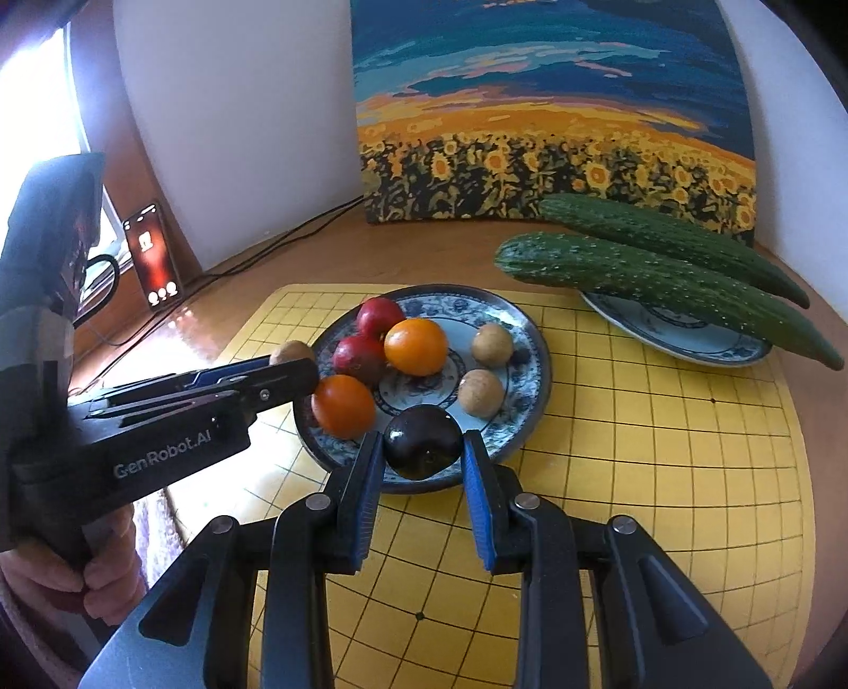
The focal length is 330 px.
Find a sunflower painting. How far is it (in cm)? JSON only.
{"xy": [551, 132], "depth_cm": 26.5}
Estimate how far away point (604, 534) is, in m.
0.07
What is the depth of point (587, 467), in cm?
13.6
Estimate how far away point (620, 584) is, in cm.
4.8
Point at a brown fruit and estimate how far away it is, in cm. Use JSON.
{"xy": [291, 351], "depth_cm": 15.8}
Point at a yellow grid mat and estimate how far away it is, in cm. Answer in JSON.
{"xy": [662, 451], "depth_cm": 12.9}
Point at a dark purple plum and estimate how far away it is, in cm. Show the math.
Location: (422, 441)
Edges: (403, 410), (439, 472)
Size in the image = sqrt((439 - 403)^2 + (472 - 410)^2) = 72 px
Physical size ≈ 2.6 cm
Depth = focal length * physical size / size in the image = 330 * 2.6 / 72 = 11.9 cm
